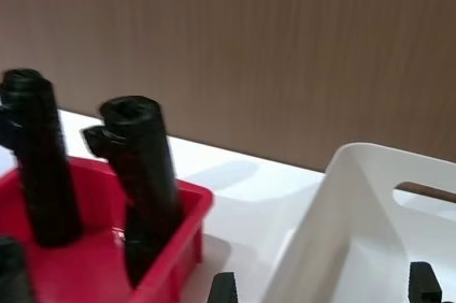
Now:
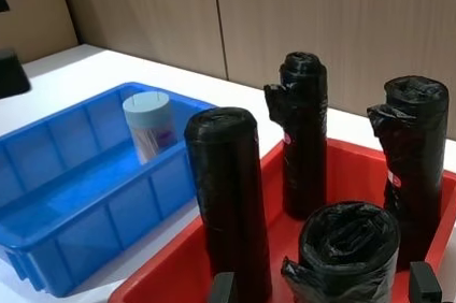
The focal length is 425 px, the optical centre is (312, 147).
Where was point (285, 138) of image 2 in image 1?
[16, 162]
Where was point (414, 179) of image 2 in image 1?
[146, 197]
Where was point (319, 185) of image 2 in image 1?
[67, 209]
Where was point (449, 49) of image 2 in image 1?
[222, 65]
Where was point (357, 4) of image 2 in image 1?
[130, 17]
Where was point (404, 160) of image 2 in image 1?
[134, 179]
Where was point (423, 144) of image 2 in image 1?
[142, 163]
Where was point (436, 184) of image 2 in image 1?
[170, 199]
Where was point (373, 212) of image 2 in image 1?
[5, 245]
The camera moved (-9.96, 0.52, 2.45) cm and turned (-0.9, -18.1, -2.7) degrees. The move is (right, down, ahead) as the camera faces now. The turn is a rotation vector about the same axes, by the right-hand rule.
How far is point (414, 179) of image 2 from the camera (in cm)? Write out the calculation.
Same point in image 1: (146, 197)
Lens distortion: small
Without the rotation = (146, 197) rotated by (0.9, 18.1, 2.7) degrees = (286, 183)
Parallax in x = 286 − 414 = -128 px
Pixels from centre = 286 − 312 = -26 px
Depth = (focal length × move right − pixels from centre × move ahead) / parallax = (425 × (-9.96) − (-26) × 2.45) / (-128) = (-4233 − (-63.7)) / (-128) = -4169.3 / (-128) = 32.6 cm
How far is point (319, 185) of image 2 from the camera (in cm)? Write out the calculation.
Same point in image 1: (67, 209)
Lens distortion: small
Without the rotation = (67, 209) rotated by (0.9, 18.1, 2.7) degrees = (221, 188)
Parallax in x = 221 − 319 = -98 px
Pixels from centre = 221 − 312 = -91 px
Depth = (focal length × move right − pixels from centre × move ahead) / parallax = (425 × (-9.96) − (-91) × 2.45) / (-98) = (-4233 − (-222.95)) / (-98) = -4010.05 / (-98) = 40.9 cm
